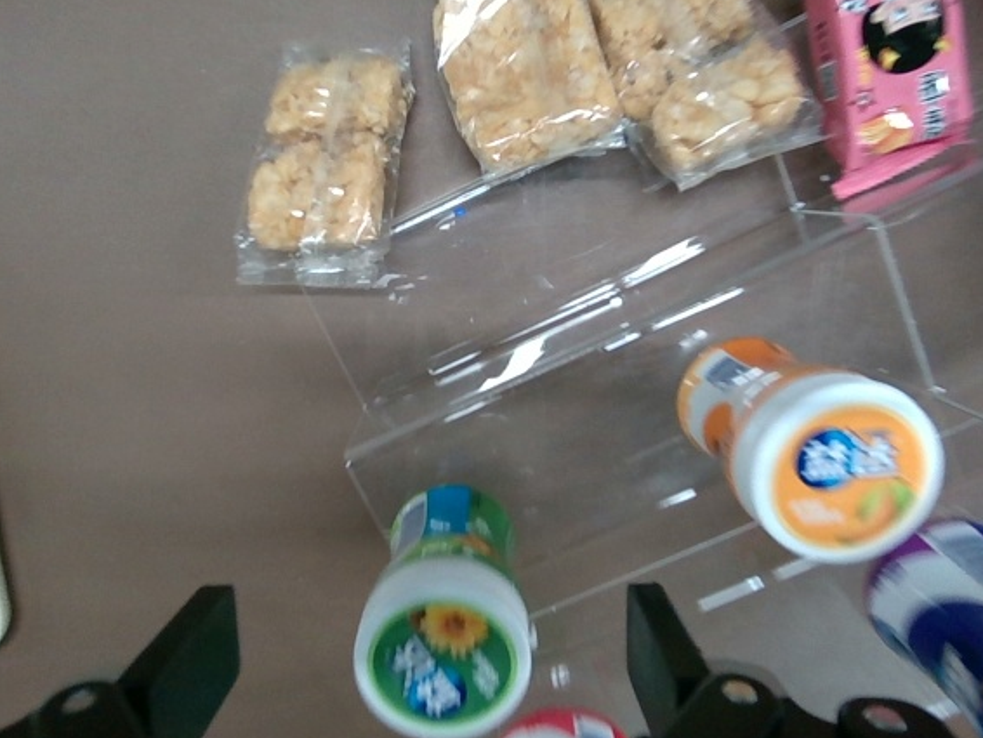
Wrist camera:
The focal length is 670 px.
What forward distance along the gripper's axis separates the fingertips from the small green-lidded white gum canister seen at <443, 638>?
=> Looks like 4.1 cm.
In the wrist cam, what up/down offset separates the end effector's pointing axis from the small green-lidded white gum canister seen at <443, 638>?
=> Just 3.5 cm down.
